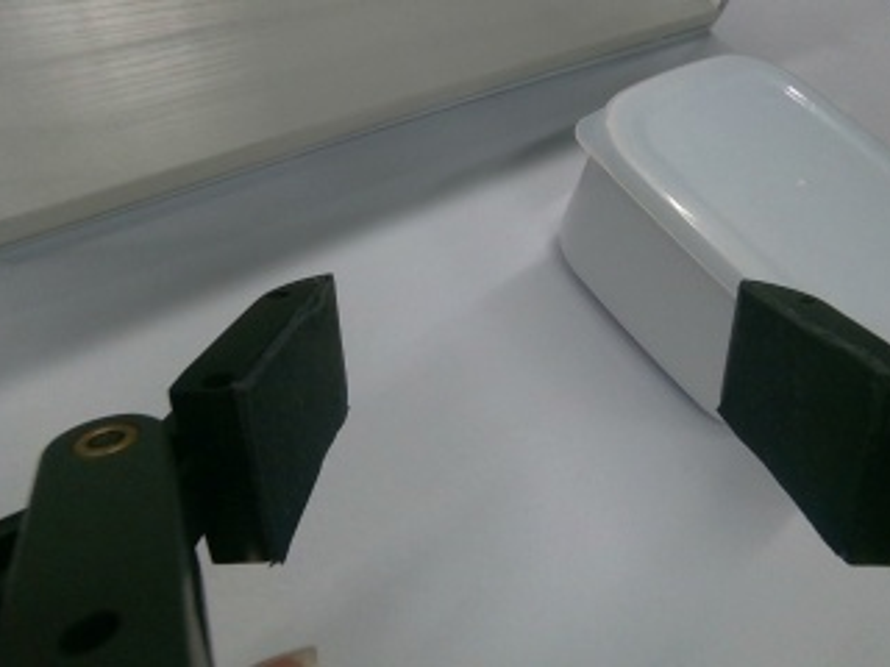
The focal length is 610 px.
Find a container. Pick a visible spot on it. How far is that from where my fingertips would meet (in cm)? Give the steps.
Where the fingertips would meet: pixel (522, 307), depth ≈ 10.8 cm
Container: pixel (738, 187), depth ≈ 19.6 cm
Forward = object depth - fingertip depth = 19.6 - 10.8 = 8.8 cm
Right of the fingertips ≈ 7.5 cm
Down from the fingertips ≈ -4.3 cm
Total distance = √(forward² + right² + down²) = √(8.8² + 7.5² + (-4.3)²) = 12.3 cm
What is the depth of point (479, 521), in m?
0.182
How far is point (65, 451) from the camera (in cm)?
6.9
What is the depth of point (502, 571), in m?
0.175
